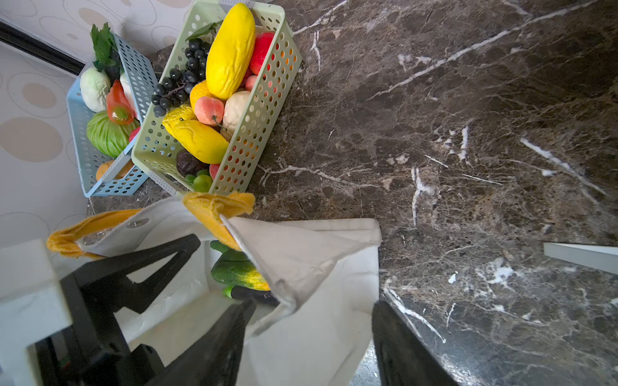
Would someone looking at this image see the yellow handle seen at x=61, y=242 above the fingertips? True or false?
true
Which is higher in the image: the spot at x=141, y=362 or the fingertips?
the fingertips
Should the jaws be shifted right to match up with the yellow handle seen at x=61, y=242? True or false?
false
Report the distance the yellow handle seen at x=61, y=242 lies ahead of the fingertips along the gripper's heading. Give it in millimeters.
79 mm
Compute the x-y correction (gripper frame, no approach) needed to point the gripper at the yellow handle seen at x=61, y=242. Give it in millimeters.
left 198 mm; down 25 mm
